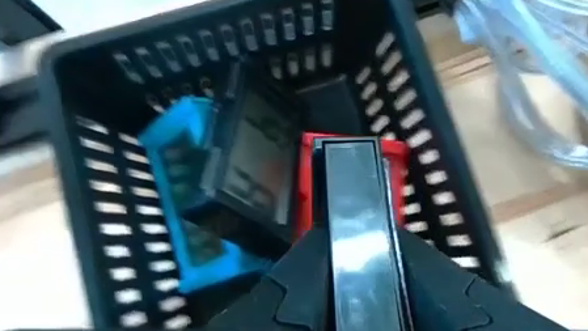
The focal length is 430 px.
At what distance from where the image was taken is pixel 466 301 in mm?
64

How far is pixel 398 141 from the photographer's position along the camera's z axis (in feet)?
0.483

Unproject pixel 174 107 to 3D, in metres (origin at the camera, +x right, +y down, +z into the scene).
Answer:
(-0.041, -0.020, 0.148)

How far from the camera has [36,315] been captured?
0.164m

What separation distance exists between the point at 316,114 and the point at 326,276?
105mm

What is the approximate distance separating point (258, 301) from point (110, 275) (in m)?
0.072

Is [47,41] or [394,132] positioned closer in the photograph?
[394,132]

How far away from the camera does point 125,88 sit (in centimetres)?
14.3

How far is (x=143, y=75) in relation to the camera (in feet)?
0.463

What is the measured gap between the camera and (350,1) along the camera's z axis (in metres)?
0.135

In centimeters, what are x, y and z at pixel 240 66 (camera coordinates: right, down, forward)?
(-1.7, -3.3, 14.2)

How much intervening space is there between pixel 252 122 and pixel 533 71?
108 millimetres

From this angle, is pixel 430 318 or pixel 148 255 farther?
pixel 148 255

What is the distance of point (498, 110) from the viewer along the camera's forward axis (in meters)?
0.174

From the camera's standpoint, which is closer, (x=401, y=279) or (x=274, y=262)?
(x=401, y=279)

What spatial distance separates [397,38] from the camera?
0.425ft

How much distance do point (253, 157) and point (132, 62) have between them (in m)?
0.048
